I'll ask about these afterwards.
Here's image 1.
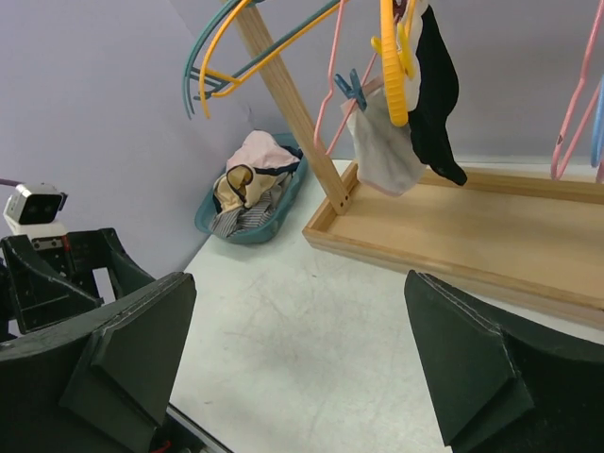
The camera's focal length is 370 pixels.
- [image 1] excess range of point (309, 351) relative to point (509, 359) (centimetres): 59.0
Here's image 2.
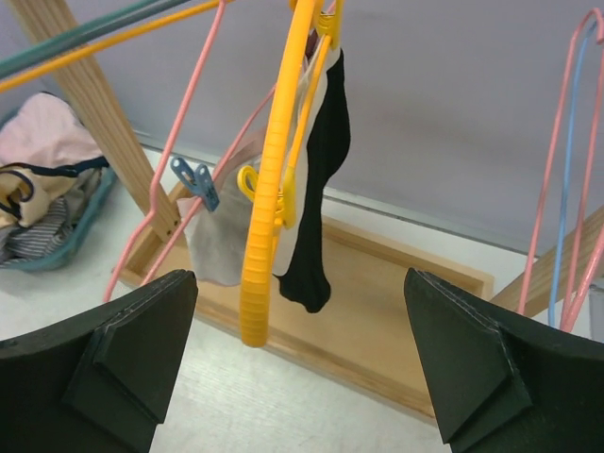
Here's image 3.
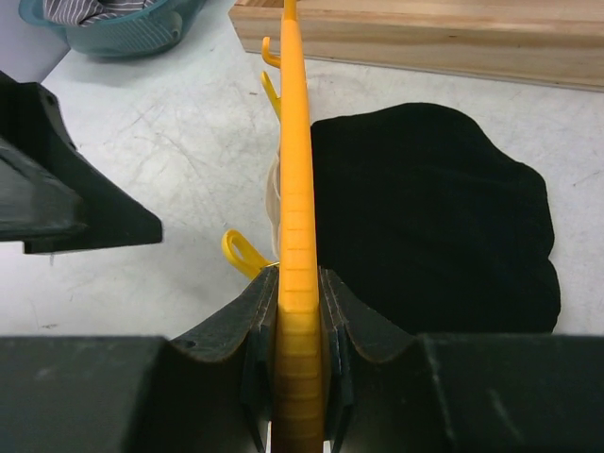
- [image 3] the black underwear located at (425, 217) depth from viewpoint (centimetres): 28.2
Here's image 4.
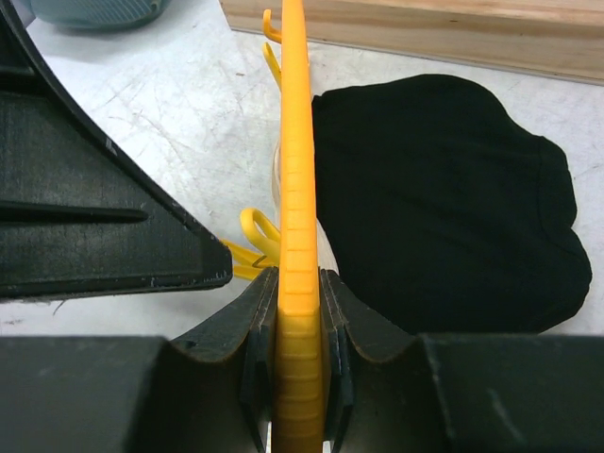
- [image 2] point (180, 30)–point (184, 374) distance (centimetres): 52.1
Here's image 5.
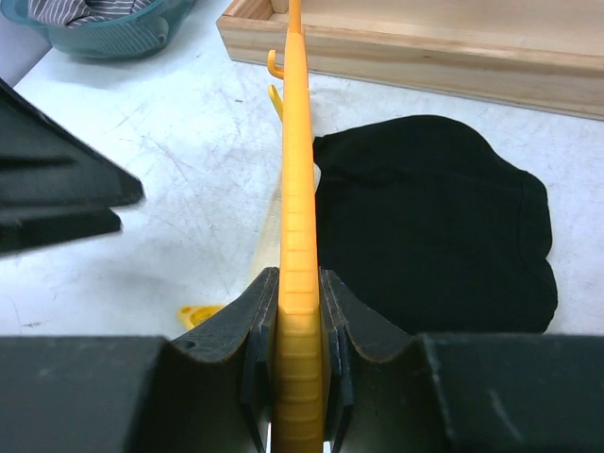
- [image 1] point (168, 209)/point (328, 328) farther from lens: point (168, 209)
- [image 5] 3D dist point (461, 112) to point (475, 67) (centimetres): 4.2
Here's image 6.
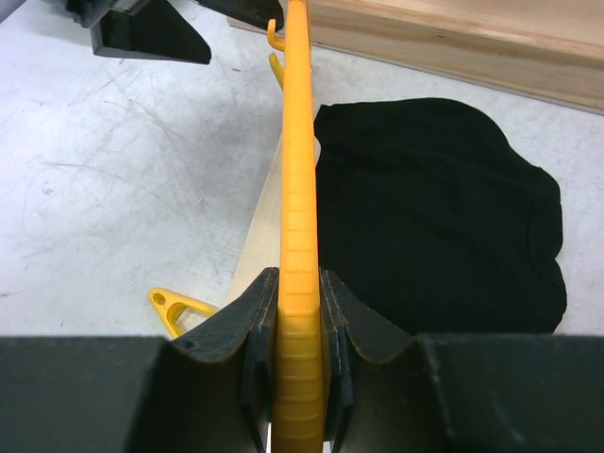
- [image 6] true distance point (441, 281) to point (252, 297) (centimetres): 18.7
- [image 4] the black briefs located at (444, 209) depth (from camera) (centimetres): 26.6
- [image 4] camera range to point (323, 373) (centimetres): 9.3
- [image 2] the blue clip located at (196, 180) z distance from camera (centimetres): 29.1
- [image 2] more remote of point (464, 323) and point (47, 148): point (47, 148)
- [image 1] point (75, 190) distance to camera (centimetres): 77.5
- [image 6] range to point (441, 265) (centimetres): 26.2
